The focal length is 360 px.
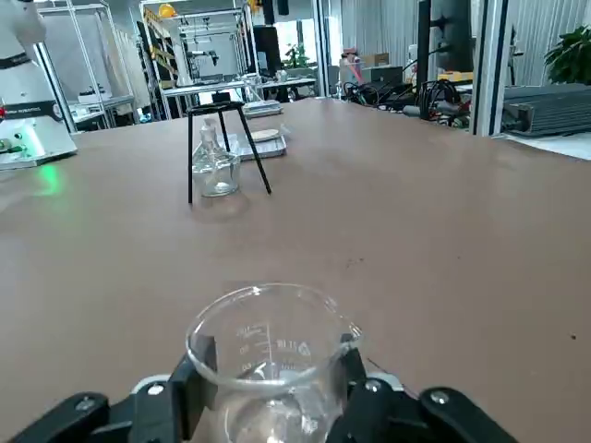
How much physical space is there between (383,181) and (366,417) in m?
0.45

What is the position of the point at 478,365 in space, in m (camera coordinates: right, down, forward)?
(0.103, 0.080, 0.200)

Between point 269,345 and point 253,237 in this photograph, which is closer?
point 269,345

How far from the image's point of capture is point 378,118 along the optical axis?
101.6cm

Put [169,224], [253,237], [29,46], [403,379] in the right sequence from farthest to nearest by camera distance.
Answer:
[29,46] > [169,224] > [253,237] > [403,379]

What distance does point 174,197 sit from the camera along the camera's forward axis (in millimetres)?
549

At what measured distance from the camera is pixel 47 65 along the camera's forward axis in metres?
1.44

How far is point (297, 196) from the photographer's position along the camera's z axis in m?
0.49

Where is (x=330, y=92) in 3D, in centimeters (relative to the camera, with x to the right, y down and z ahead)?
(16.3, -63.7, 174.3)

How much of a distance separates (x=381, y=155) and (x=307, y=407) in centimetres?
55.2

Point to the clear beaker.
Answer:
(271, 360)

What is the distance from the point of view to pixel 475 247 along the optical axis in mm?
316

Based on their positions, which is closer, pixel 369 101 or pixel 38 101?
pixel 38 101

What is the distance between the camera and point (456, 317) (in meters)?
0.24

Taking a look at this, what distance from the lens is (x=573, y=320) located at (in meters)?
0.22

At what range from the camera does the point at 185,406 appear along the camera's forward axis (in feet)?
0.37

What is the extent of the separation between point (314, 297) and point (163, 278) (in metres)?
0.19

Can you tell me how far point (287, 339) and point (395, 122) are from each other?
855 millimetres
